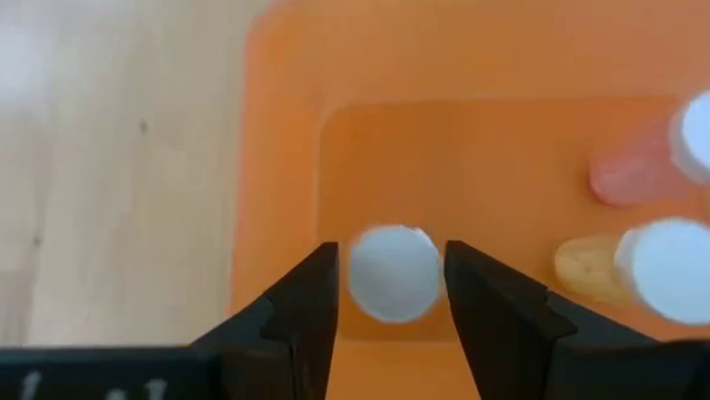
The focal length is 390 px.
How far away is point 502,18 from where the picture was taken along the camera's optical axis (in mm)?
182

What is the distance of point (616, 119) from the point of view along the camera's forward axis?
16.8 cm

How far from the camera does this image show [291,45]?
0.192m

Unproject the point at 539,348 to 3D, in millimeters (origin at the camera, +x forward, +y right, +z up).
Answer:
(61, 29, -23)

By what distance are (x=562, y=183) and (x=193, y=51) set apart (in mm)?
187

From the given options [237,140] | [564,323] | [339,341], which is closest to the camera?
[564,323]

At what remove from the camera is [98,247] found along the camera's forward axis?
186 mm

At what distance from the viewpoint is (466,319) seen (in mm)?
90

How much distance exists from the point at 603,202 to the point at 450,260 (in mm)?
103

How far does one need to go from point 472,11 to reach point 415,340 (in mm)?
153

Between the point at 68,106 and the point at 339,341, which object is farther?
the point at 68,106

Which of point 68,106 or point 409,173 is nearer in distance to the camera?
point 409,173

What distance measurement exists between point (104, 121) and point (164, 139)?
0.117ft

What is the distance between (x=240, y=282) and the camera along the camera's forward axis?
175 mm

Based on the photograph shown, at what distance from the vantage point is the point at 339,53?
7.43 inches

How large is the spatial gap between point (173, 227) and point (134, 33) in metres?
0.107

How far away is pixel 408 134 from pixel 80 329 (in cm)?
17.5

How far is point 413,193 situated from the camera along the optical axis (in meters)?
0.173

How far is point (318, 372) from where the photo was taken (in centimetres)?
7.7

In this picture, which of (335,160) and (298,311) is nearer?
(298,311)

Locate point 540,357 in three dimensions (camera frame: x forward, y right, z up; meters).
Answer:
(0.061, 0.029, -0.025)

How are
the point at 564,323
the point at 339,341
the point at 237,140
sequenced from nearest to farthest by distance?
the point at 564,323, the point at 339,341, the point at 237,140

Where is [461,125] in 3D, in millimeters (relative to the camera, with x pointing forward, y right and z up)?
(176, 48, 34)
